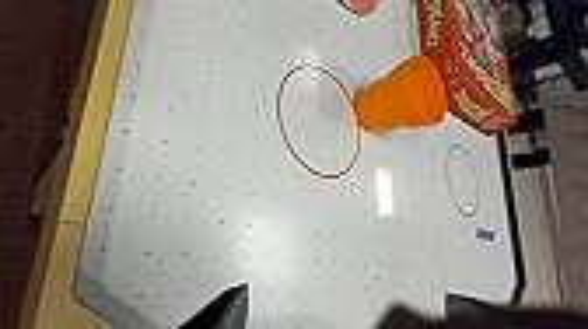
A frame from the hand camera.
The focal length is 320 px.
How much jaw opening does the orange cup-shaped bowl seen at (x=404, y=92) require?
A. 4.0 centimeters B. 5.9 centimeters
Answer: B
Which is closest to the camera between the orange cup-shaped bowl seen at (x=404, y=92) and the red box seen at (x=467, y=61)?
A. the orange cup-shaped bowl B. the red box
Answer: A
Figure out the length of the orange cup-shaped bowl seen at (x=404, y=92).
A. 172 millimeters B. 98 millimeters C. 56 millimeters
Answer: B
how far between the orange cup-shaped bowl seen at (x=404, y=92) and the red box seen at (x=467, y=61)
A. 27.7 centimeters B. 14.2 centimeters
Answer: A
